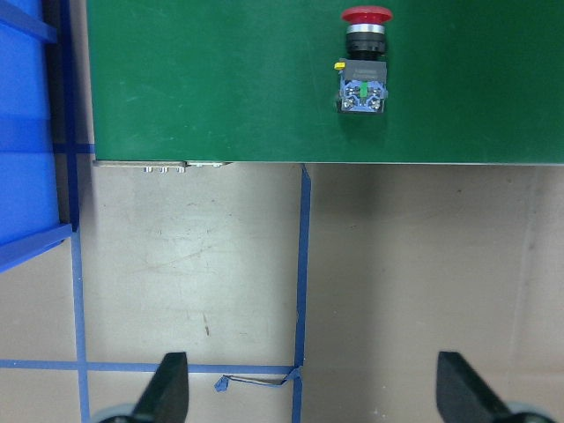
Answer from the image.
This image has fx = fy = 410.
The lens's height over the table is forty-two centimetres.
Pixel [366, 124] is seven centimetres above the table.
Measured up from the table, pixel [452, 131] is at seven centimetres.
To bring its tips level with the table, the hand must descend twenty-seven centimetres.
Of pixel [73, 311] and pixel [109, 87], pixel [73, 311] is lower.
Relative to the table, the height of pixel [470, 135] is seven centimetres.
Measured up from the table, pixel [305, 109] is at seven centimetres.
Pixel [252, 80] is seven centimetres above the table.
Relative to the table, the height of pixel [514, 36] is seven centimetres.
